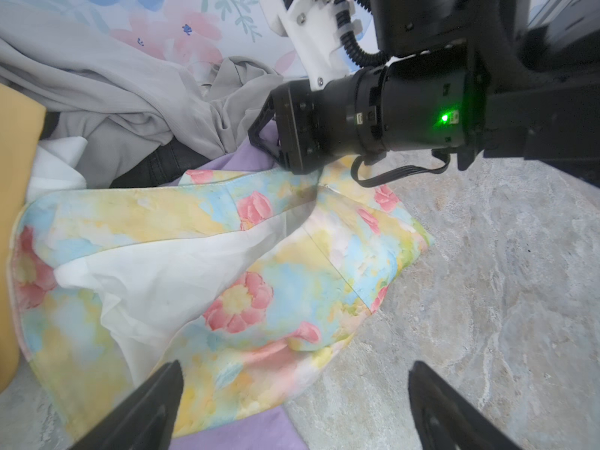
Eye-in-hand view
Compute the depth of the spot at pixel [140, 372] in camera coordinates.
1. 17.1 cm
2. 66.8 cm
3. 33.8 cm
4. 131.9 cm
1
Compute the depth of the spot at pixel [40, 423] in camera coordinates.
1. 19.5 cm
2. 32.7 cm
1
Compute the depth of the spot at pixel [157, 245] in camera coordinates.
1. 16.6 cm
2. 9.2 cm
1
